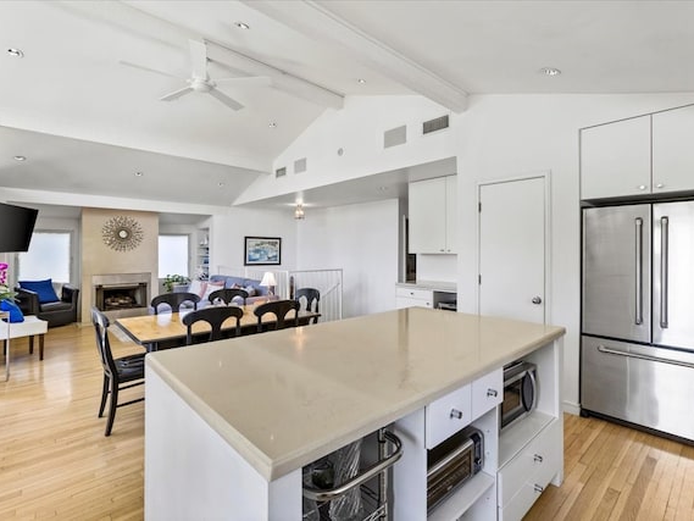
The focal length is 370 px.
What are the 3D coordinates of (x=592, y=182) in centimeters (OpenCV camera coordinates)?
(198, -63, 296)

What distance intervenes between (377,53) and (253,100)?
305 cm

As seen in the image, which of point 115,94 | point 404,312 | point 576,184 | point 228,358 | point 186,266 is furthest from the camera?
point 186,266

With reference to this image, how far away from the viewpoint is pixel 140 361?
322cm

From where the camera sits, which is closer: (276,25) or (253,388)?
(253,388)

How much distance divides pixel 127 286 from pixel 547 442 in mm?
8224

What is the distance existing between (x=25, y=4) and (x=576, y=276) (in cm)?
510

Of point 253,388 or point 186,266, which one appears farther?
point 186,266

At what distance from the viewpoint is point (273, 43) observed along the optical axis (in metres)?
3.48

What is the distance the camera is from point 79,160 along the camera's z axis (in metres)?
5.51

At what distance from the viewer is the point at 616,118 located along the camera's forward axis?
2.83 metres

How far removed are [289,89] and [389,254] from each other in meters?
3.22

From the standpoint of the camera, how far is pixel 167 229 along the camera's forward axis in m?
9.44

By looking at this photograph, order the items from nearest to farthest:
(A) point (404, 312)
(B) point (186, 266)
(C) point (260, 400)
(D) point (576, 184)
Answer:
(C) point (260, 400) < (A) point (404, 312) < (D) point (576, 184) < (B) point (186, 266)

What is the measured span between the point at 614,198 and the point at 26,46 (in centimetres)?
541

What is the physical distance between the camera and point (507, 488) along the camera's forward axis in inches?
61.8

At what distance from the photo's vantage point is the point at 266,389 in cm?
112

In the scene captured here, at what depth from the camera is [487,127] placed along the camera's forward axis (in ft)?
11.7

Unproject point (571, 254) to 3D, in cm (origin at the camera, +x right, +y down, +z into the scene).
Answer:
(189, -5, 309)

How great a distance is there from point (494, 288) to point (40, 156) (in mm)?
6276

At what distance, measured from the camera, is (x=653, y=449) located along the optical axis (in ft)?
8.31

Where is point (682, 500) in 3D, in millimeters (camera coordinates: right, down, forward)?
(1833, 1313, 2006)

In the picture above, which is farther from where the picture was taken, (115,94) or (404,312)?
(115,94)
